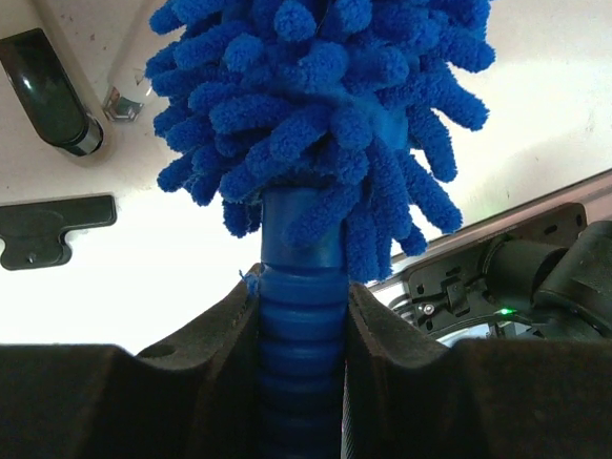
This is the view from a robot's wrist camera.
what is distance between the point at (364, 226) and the point at (203, 252)
(Unit: m)

0.224 m.

What's the camera depth reading for the point at (33, 308)? (Unit: m)

0.282 m.

Please give distance of the point at (210, 15) from the point at (6, 240). (Unit: m)

0.242 m.

Determine whether the point at (203, 252) is positioned at a distance of less than 0.8 m from the camera.

Yep.

